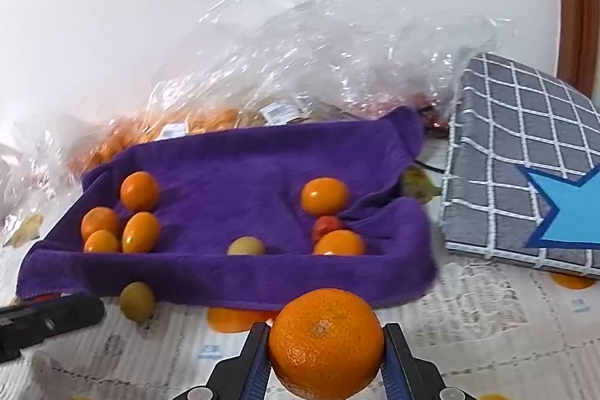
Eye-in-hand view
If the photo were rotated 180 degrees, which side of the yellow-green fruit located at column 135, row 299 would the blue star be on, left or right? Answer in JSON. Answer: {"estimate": "left"}
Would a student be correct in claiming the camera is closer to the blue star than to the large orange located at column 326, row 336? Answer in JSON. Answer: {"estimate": "no"}
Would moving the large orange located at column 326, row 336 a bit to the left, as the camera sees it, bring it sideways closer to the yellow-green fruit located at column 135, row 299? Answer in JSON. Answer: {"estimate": "yes"}
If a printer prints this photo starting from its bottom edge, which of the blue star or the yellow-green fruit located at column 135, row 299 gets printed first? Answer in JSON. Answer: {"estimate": "the yellow-green fruit"}
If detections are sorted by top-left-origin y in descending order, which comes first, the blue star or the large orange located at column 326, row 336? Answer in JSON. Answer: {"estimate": "the large orange"}
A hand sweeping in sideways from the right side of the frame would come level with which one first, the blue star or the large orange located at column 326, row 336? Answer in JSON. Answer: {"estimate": "the blue star"}
